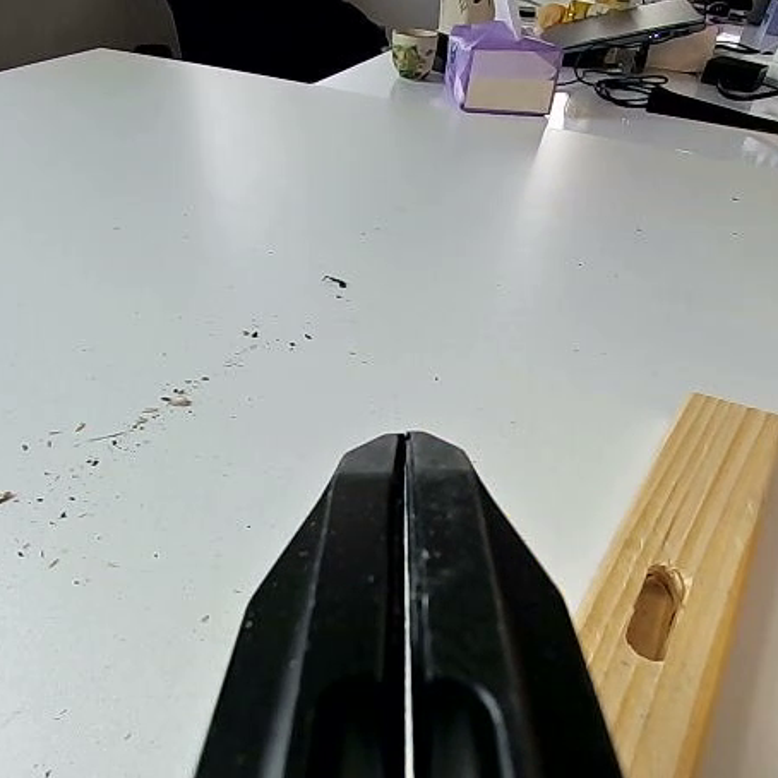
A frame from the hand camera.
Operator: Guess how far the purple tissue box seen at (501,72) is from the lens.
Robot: The purple tissue box seen at (501,72) sits about 52.2 cm away.
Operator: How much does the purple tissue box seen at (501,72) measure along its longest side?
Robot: 11.4 cm or so.
